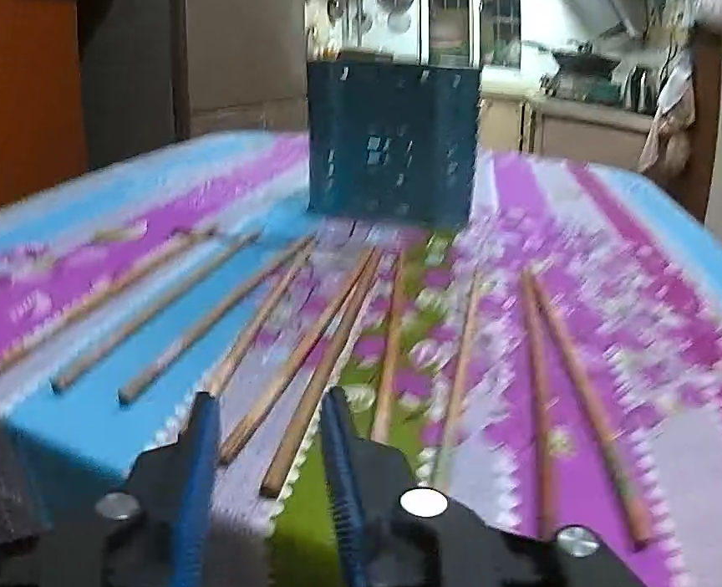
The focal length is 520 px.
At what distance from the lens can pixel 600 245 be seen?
0.419 meters

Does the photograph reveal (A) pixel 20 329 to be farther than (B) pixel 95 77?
No

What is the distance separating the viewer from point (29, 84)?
83.6 centimetres

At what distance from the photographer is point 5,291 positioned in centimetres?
28.7

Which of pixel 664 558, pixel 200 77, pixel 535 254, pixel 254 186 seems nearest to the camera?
pixel 664 558

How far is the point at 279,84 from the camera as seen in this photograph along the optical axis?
4.334 ft

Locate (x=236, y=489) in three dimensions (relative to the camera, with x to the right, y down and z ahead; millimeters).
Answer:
(-41, 69, 166)

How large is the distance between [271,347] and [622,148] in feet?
5.752

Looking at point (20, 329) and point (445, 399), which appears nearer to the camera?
point (445, 399)

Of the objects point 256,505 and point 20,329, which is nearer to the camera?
point 256,505

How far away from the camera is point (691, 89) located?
50.02 inches

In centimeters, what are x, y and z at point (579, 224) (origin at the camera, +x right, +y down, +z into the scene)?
(21.9, -6.6, 47.3)

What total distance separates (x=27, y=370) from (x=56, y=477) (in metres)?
0.068

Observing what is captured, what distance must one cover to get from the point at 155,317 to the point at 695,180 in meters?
1.649

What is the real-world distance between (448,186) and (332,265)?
0.430ft

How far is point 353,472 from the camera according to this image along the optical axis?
92 mm

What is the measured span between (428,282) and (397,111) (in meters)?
0.149

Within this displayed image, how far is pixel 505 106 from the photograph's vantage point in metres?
2.969

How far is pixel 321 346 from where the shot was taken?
255 millimetres

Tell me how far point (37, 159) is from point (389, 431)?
1.044 meters

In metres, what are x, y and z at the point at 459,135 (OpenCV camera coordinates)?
(0.082, -0.126, 0.396)

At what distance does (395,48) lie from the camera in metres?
3.405

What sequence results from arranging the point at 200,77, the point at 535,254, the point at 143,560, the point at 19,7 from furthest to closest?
the point at 200,77 > the point at 19,7 > the point at 535,254 > the point at 143,560
